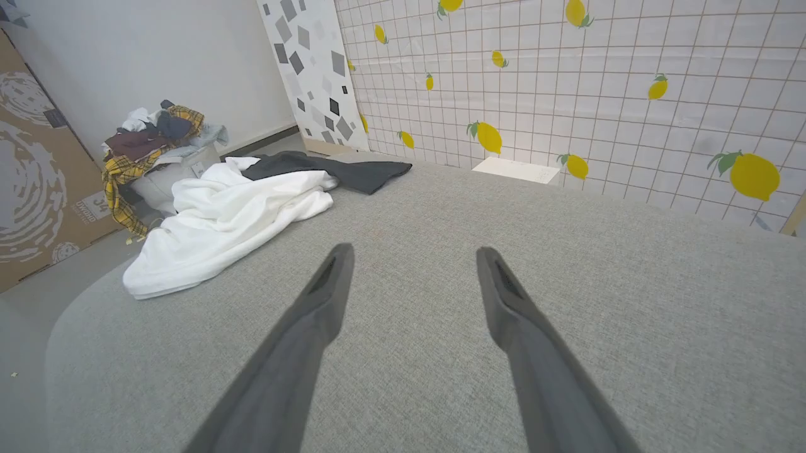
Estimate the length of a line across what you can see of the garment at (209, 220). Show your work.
Physical span: about 20.4 cm
Opposite edges: (125, 271), (291, 171)
Span in the image = sqrt((291 - 125)^2 + (271 - 171)^2) = 194 px
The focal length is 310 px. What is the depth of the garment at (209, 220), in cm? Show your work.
Distance from the camera = focal length * physical span / span in the image = 310 * 20.4 / 194 = 32.6 cm
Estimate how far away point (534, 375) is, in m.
0.066
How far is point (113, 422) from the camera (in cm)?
21.4
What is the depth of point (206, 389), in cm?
21.6
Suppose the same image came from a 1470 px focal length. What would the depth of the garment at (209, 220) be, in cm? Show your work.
Distance from the camera = focal length * physical span / span in the image = 1470 * 20.4 / 194 = 154.6 cm
